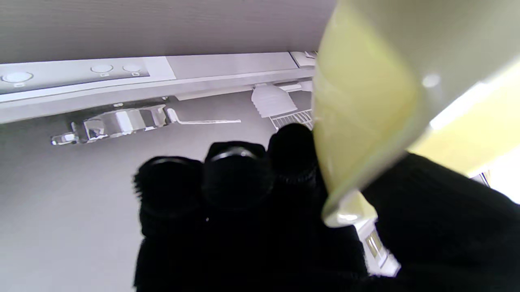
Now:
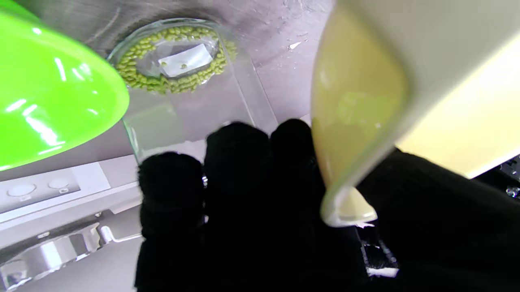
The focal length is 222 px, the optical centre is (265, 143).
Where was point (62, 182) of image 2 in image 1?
[134, 67]
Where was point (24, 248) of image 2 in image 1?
[102, 112]
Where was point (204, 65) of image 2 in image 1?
out of view
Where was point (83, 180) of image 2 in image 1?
[152, 68]
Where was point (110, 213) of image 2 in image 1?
[175, 99]
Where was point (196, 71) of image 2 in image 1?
out of view
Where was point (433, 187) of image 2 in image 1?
on the gripper
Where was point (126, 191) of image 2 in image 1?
[190, 84]
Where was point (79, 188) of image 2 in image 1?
[149, 74]
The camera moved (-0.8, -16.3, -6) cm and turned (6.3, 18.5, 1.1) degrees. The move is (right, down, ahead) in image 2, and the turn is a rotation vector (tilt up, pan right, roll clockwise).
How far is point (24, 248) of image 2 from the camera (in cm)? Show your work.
Match in image 1: (102, 112)
Lens distortion: too large to triangulate
Depth by eye ≈ 31.4 cm
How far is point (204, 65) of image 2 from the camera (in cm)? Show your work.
Match in image 1: out of view, so can't triangulate
Depth by eye ≈ 22.4 cm
